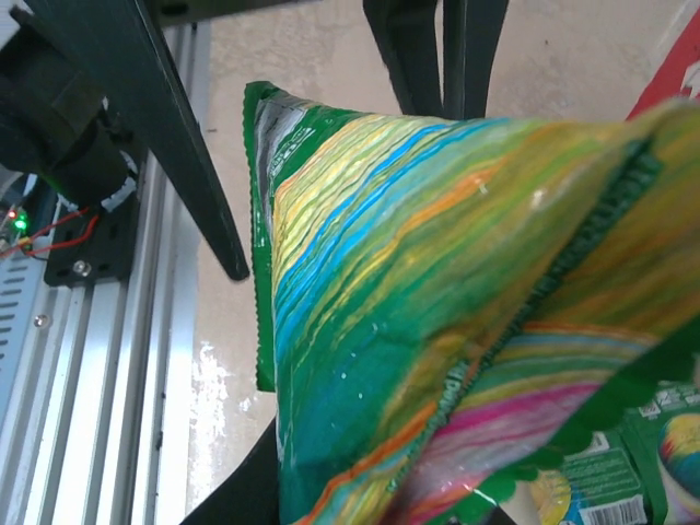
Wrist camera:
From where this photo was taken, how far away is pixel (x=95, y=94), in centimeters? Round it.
approx. 31 cm
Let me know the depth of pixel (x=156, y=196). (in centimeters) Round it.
approx. 40 cm
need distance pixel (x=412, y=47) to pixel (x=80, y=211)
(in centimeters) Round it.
approx. 36 cm
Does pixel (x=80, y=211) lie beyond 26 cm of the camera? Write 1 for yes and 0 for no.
1
